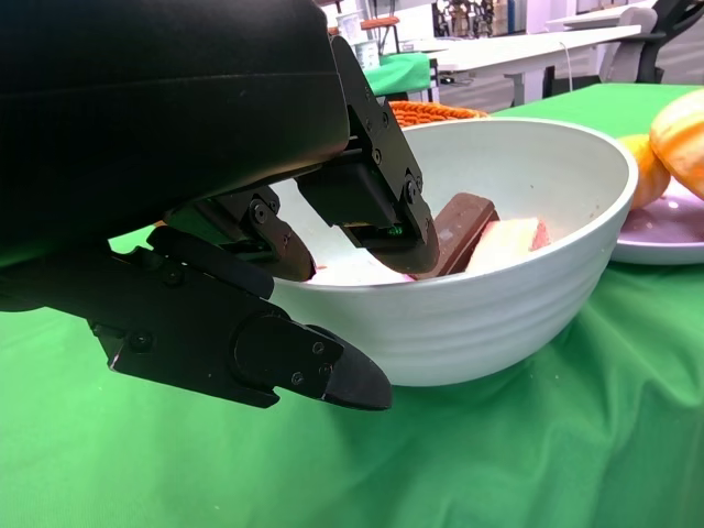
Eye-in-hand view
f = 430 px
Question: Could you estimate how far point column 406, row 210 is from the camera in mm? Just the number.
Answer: 131

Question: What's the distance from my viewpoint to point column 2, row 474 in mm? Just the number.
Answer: 226

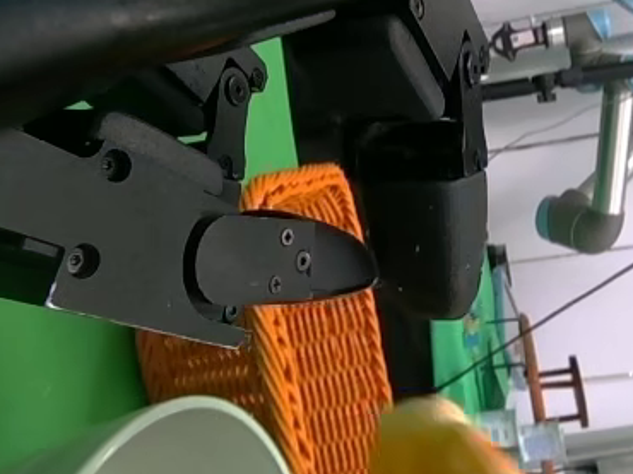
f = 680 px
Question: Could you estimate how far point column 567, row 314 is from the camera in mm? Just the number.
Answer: 2076

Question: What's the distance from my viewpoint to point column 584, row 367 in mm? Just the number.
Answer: 2097

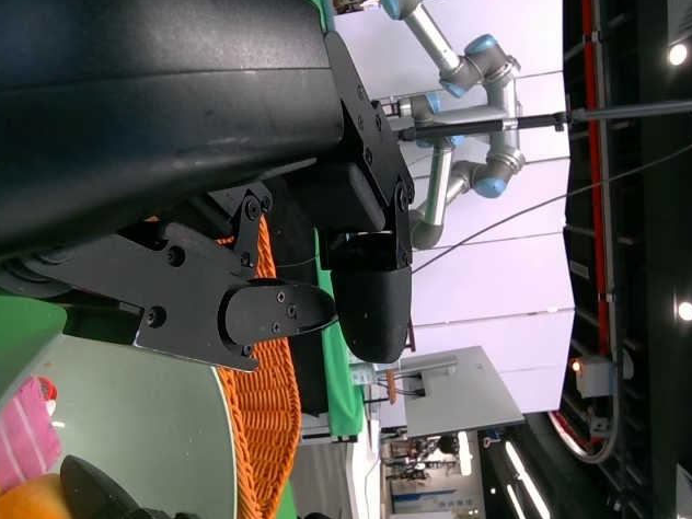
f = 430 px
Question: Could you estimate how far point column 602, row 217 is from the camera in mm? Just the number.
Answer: 4106

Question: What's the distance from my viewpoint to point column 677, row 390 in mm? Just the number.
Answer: 3491

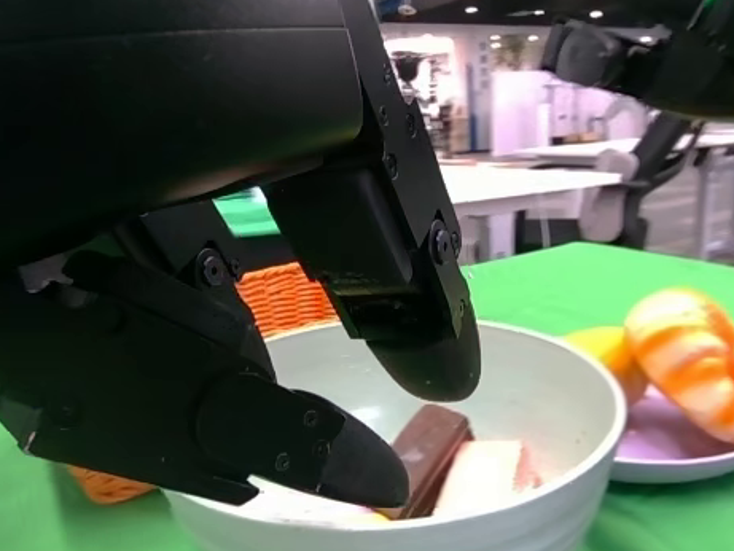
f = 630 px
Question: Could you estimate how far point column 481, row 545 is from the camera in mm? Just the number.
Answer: 185

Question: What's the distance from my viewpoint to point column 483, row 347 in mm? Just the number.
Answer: 346

